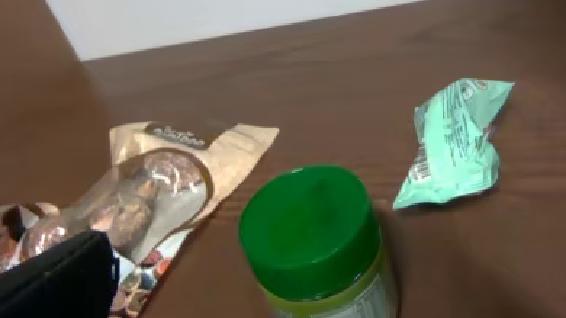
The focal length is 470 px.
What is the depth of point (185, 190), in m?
0.38
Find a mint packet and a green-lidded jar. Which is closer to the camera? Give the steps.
Mint packet: at (456, 164), depth ≈ 29.3 cm
Green-lidded jar: at (306, 228), depth ≈ 22.1 cm
Depths: 22.1 < 29.3
Closer to the camera: green-lidded jar
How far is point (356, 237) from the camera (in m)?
0.21
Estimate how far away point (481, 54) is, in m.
0.47
